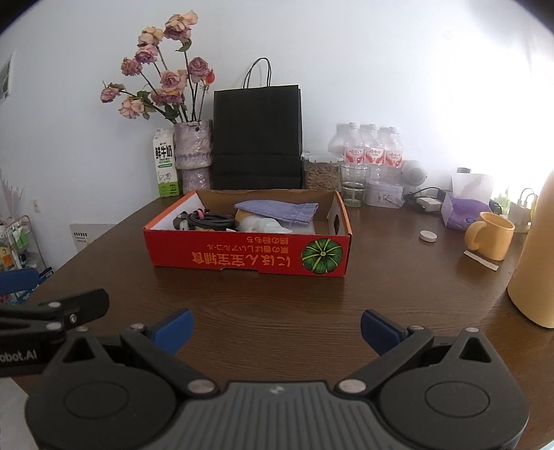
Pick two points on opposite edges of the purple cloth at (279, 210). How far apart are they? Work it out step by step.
Physical size ≈ 14.1 cm
Edges: (237, 208), (314, 213)
Apparent size = √((314 - 237)² + (213 - 208)²) = 77 px
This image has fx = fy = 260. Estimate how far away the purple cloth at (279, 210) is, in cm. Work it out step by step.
Depth = focal length · physical size / apparent size = 260 · 14.1 / 77 = 47.6 cm
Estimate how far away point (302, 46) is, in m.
0.605
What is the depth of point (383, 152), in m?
0.688
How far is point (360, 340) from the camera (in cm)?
27.3
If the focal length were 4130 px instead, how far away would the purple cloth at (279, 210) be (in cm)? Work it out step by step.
Depth = focal length · physical size / apparent size = 4130 · 14.1 / 77 = 756.3 cm
